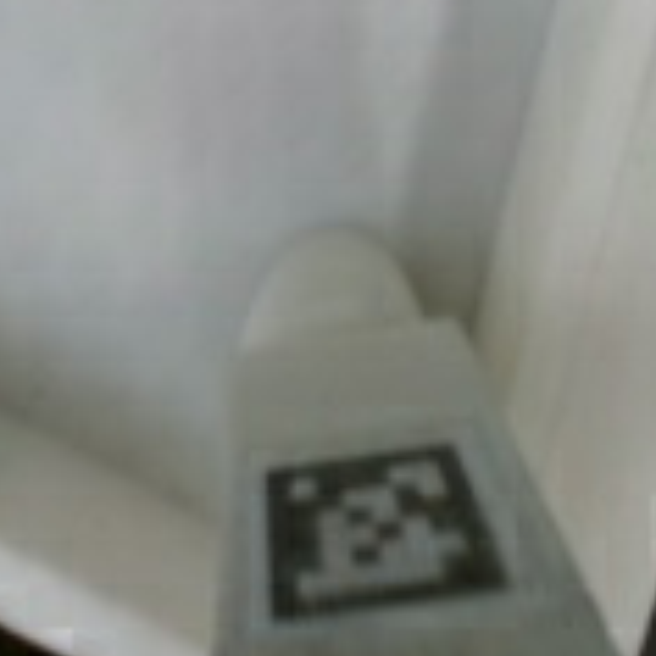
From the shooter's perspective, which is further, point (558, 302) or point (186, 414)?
point (186, 414)

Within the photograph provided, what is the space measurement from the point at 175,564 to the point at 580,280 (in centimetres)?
6.8

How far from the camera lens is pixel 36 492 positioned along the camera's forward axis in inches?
5.48

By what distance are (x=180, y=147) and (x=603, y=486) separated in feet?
0.23

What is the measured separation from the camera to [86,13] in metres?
0.14

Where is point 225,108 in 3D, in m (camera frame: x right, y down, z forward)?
(-0.016, -0.019, 0.139)

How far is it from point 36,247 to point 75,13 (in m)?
0.02

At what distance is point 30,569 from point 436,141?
0.237 ft

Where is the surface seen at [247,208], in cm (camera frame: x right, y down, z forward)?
(-1.3, -1.1, 14.1)

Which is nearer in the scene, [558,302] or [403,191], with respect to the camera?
[558,302]

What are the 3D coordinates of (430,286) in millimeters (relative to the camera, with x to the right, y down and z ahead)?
(17, -4, 144)

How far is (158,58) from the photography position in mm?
137

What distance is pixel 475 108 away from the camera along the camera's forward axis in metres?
0.14

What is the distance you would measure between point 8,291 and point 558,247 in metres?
0.09

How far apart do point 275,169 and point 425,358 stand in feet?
0.14

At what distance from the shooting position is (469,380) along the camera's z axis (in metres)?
0.10

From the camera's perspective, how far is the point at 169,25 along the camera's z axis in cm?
13.6

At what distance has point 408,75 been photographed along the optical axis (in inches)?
5.45

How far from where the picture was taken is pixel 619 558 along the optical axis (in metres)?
0.12

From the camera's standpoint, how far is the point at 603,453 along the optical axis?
0.395 feet

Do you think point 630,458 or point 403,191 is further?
point 403,191
